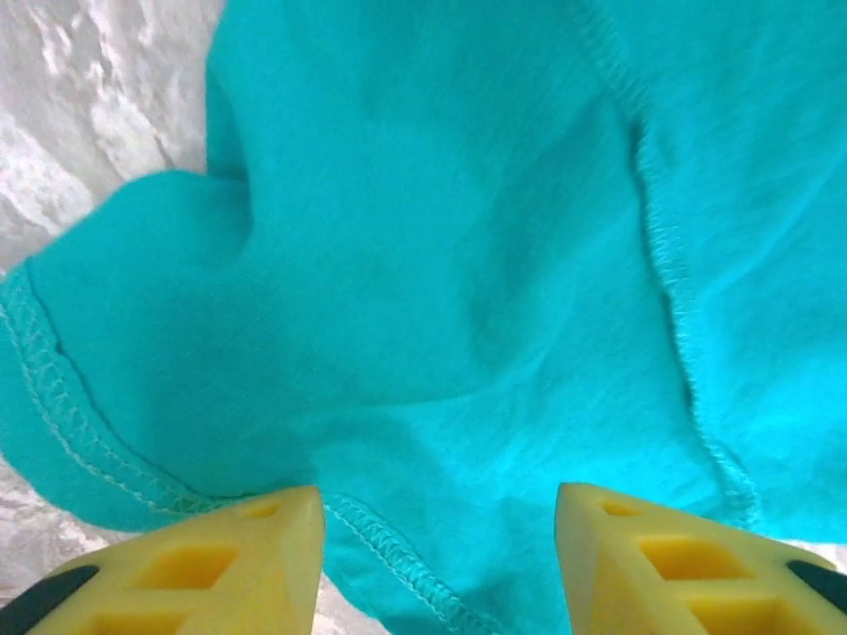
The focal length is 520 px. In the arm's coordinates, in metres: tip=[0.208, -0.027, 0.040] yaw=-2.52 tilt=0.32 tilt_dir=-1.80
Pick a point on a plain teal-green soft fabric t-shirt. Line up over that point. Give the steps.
Plain teal-green soft fabric t-shirt: pixel (463, 263)
Spot straight below the gripper: (407, 441)
Offset right in the image: about 0.012 m
Offset up in the image: about 0.041 m
Image right, in the arm's axes = (cos(yaw), sin(yaw)) = (cos(-2.52), sin(-2.52)) = (-0.813, -0.582)
Image up, in the arm's axes = (-sin(yaw), cos(yaw)) = (0.582, -0.813)
Move = offset right * image right + offset up * image up = 0.012 * (-0.813, -0.582) + 0.041 * (0.582, -0.813) = (0.014, -0.040) m
New position = tip + move = (0.208, -0.027) + (0.014, -0.040) = (0.222, -0.067) m
Distance to move = sqrt(0.014^2 + (-0.040)^2) = 0.042 m
Already lined up (within 0.02 m)? 0.042 >= 0.02, so no
